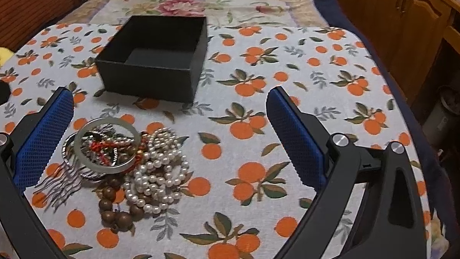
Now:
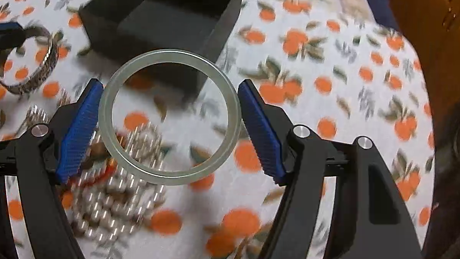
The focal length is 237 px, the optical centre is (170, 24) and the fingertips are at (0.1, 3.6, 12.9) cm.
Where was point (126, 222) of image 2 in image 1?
[170, 192]
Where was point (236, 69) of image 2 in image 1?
[215, 81]
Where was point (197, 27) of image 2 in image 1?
[180, 59]
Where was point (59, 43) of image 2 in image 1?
[74, 91]
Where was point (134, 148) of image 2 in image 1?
[157, 144]
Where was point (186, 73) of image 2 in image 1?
[181, 91]
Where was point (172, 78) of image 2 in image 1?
[172, 96]
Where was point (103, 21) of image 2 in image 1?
[117, 64]
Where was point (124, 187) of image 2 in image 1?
[160, 166]
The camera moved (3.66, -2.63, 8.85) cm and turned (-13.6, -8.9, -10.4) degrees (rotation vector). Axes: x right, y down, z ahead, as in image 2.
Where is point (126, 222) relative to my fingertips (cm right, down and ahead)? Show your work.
In image 1: (170, 192)
Lens distortion: too large to triangulate
Depth ≈ 11.5 cm
Right of the camera ≈ -3.0 cm
Down from the camera ≈ 13.3 cm
Offset = (right, down, depth) - fingertips = (-3.0, 13.3, 11.5) - (0.1, 3.6, 12.9) = (-3.1, 9.7, -1.4) cm
Between the fingers? no
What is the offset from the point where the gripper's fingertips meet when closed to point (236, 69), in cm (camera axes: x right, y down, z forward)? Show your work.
In image 1: (215, 81)
Lens distortion: small
Without the rotation = (215, 81) rotated by (13.6, 8.9, 10.4) degrees = (246, 35)
Parallax in y = 35 - 69 = -34 px
Pixels from centre = 35 - 24 = 11 px
Depth = (focal length × move down - pixels from centre × move ahead) / parallax = (237 × (-2.63) - 11 × 8.85) / (-34) = (-623.31 - 97.35) / (-34) = -720.66 / (-34) = 21.2 cm
Right of the camera ≈ 6.1 cm
Down from the camera ≈ 4.2 cm
Offset = (right, down, depth) - fingertips = (6.1, 4.2, 21.2) - (0.1, 3.6, 12.9) = (6.0, 0.6, 8.3) cm
Between the fingers? no
